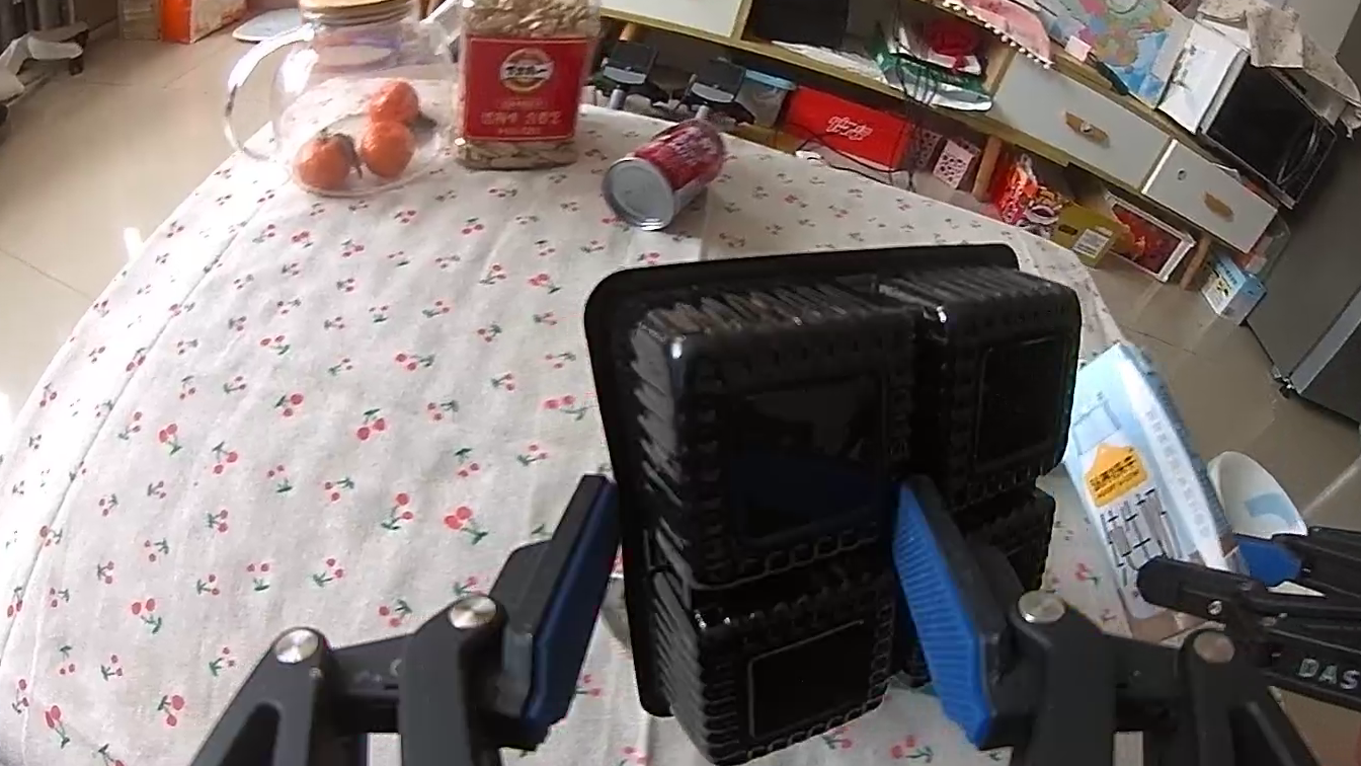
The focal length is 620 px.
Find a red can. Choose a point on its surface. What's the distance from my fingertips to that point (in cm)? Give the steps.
Where the fingertips would meet: at (751, 496), depth ~ 13.1 cm
Red can: at (668, 170), depth ~ 36.6 cm
Forward = object depth - fingertip depth = 36.6 - 13.1 = 23.5 cm
Right of the fingertips ~ -5.0 cm
Down from the fingertips ~ -13.3 cm
Distance = sqrt(forward**2 + right**2 + down**2) = sqrt(23.5**2 + (-5.0)**2 + (-13.3)**2) = 27.5 cm
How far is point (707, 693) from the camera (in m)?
0.099
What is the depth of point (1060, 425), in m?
0.128
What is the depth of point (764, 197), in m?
0.468
